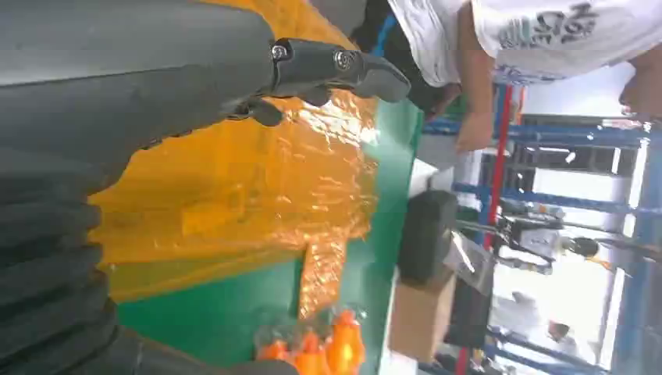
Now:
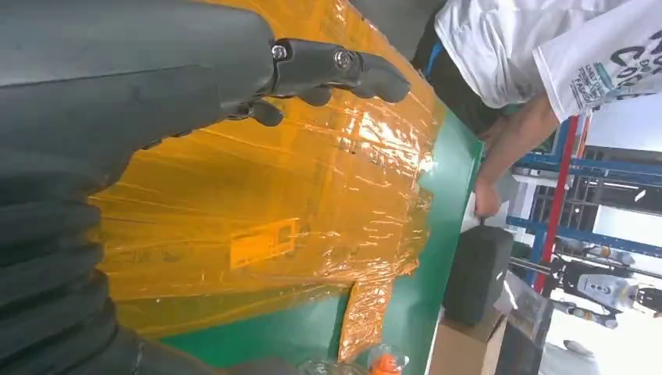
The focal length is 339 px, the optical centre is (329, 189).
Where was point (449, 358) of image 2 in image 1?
[406, 313]
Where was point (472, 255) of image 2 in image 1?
[420, 216]
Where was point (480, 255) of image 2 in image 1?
[427, 216]
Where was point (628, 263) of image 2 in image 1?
[560, 217]
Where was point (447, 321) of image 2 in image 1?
[402, 279]
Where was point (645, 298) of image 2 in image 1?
[576, 246]
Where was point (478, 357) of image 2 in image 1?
[431, 308]
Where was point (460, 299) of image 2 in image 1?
[412, 258]
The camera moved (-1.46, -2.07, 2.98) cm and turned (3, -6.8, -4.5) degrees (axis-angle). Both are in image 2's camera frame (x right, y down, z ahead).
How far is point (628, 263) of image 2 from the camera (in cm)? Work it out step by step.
Same point in image 1: (560, 217)
Lens distortion: small
Without the rotation = (560, 217) rotated by (-3, 6.8, 4.5) degrees = (622, 260)
Shift in x = 622 - 628 = -6 px, too small to triangulate
Depth by eye: about 255.1 cm
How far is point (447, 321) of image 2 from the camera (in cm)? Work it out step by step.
Same point in image 1: (402, 279)
Lens distortion: small
Without the rotation = (402, 279) rotated by (-3, 6.8, 4.5) degrees = (438, 309)
Shift in y = 309 - 321 = -12 px
Pixels from centre = 309 - 189 = 120 px
Depth = (focal length * move down - pixels from centre * move ahead) / shift = (339 * (-2.07) - 120 * 2.98) / (-12) = (-701.73 - 357.6) / (-12) = -1059.33 / (-12) = 88.3 cm
